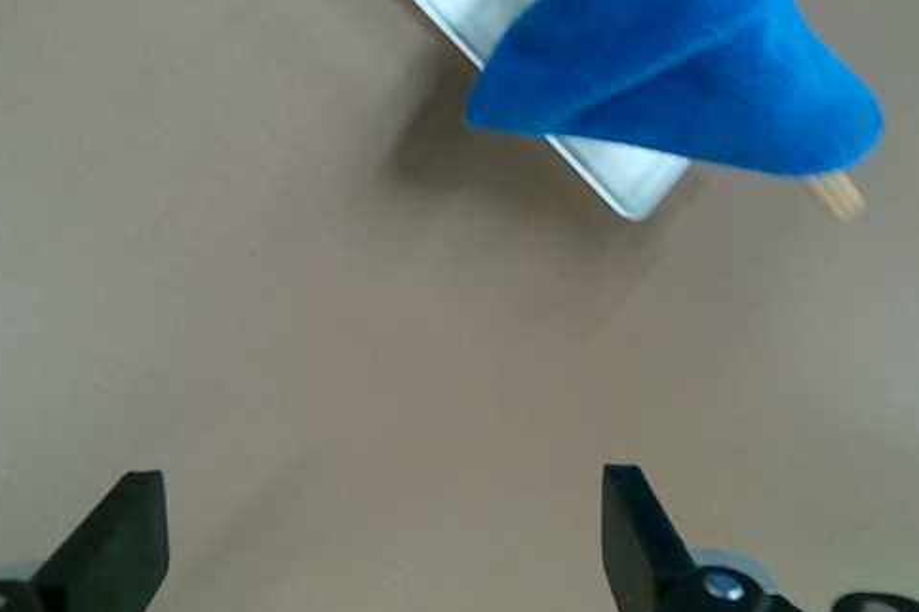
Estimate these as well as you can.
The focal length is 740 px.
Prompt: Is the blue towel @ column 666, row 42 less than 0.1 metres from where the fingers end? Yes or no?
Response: no

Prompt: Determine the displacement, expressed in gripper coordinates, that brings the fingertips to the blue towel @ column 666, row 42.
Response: right 0.087 metres, up 0.108 metres, forward 0.087 metres

